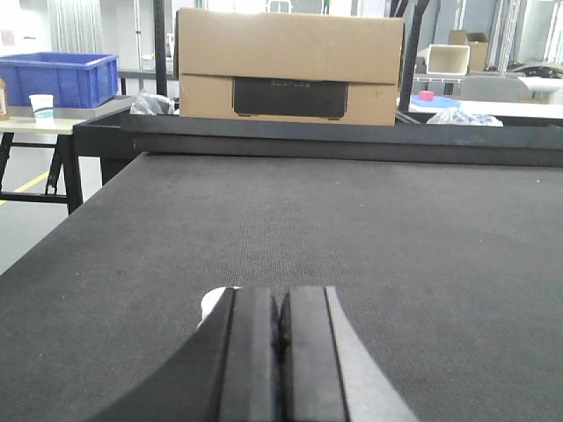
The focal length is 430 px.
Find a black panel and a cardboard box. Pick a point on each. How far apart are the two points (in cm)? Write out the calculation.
Black panel: at (288, 95), depth ≈ 97.7 cm
Cardboard box: at (288, 67), depth ≈ 95.9 cm
Offset across the image ≈ 5.8 cm
Depth offset = 97.7 − 95.9 = 1.8 cm
Total distance = √(offset across the image² + depth offset²) = √(5.8² + 1.8²) = 6.1 cm
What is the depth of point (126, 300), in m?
0.407
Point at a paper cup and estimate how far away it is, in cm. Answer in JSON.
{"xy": [42, 104], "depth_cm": 144.3}
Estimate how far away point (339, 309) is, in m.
0.097
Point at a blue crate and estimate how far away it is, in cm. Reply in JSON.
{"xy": [61, 74], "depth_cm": 147.4}
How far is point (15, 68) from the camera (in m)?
1.454
